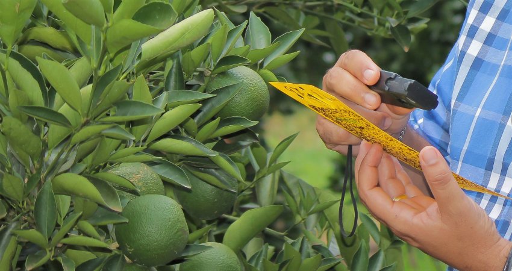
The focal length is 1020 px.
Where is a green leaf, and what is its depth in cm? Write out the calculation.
Pixel: (178, 35)
Opposite edges: (140, 59), (212, 15)
Size in the image = √((212 − 140)² + (59 − 15)²) = 84 px
Real size ≈ 7.4 cm
Depth = focal length × real size ÷ size in the image = 1020 × 7.4 ÷ 84 = 89.9 cm
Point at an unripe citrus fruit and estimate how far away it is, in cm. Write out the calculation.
Pixel: (152, 230)
Opposite edges: (138, 263), (167, 197)
Size in the image = √((167 − 138)² + (263 − 197)²) = 72 px
Real size ≈ 6.7 cm
Depth = focal length × real size ÷ size in the image = 1020 × 6.7 ÷ 72 = 94.9 cm
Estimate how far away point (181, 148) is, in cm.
96.1
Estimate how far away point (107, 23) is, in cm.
85.0
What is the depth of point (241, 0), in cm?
141.3
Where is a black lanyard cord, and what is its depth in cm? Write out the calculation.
Pixel: (344, 191)
Opposite edges: (346, 236), (349, 145)
Size in the image = √((349 − 346)² + (236 − 145)²) = 91 px
Real size ≈ 10.3 cm
Depth = focal length × real size ÷ size in the image = 1020 × 10.3 ÷ 91 = 115.5 cm
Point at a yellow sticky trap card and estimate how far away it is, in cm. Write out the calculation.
Pixel: (361, 127)
Opposite edges: (269, 82), (509, 197)
Size in the image = √((509 − 269)² + (197 − 82)²) = 266 px
Real size ≈ 26.2 cm
Depth = focal length × real size ÷ size in the image = 1020 × 26.2 ÷ 266 = 100.5 cm
